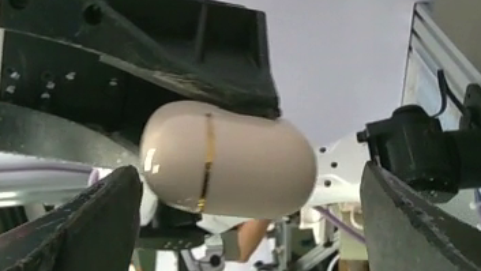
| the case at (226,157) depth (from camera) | 12.6 centimeters |
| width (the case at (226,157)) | 2.5 centimeters |
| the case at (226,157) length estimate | 4.4 centimeters |
